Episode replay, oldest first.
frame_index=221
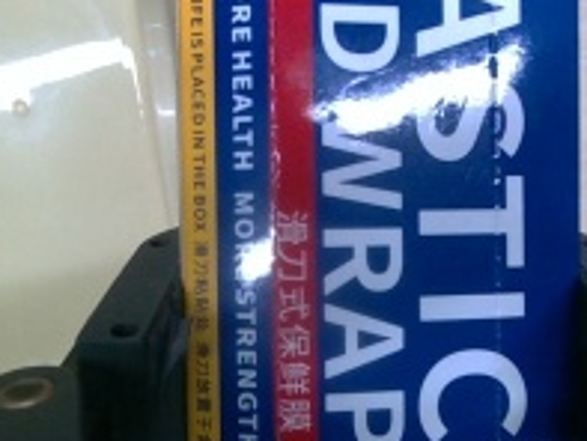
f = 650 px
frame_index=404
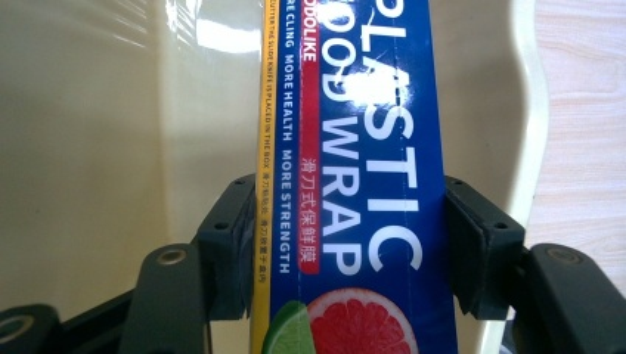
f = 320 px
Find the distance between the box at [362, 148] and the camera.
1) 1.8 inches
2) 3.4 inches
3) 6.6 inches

2

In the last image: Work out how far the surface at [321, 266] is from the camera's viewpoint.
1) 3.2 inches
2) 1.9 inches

1

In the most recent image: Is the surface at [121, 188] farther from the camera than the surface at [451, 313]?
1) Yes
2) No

1

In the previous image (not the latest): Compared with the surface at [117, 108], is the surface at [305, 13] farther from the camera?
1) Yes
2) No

2

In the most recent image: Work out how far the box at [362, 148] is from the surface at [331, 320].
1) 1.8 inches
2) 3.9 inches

1

